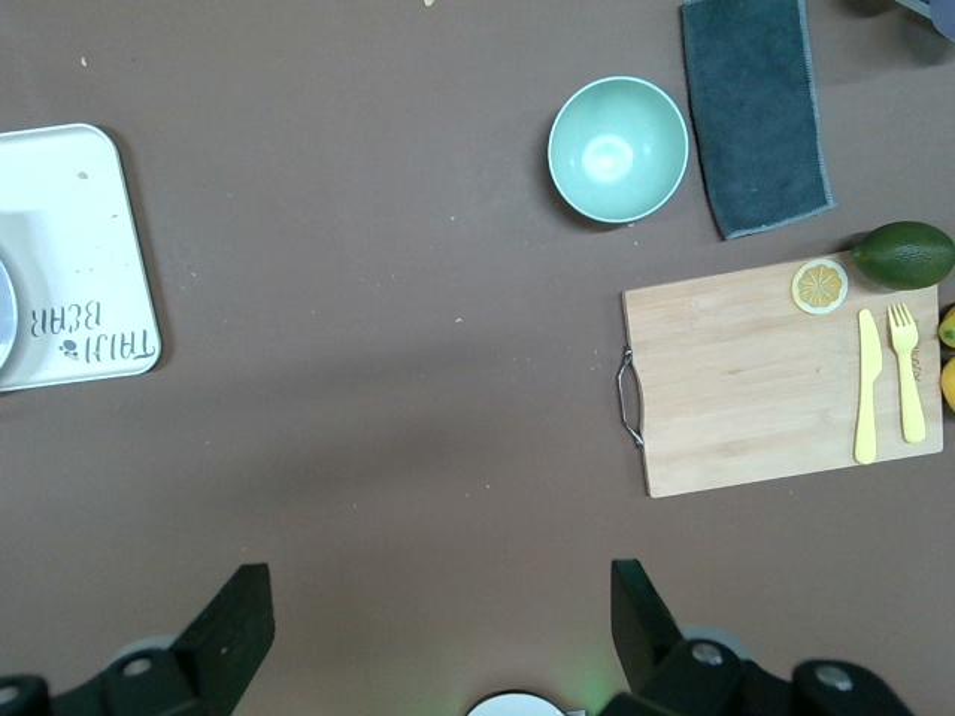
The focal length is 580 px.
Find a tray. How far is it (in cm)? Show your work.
Location: (70, 257)
Endpoints: (50, 128), (82, 379)
Size in the image = √((82 − 50)² + (379 − 128)²) = 253 px
Actual size ≈ 26.7 cm
Distance from the camera = focal length × actual size ÷ size in the image = 580 × 26.7 ÷ 253 = 61.2 cm
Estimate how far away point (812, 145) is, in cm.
59.0
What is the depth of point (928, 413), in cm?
63.1
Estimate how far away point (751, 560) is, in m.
0.675
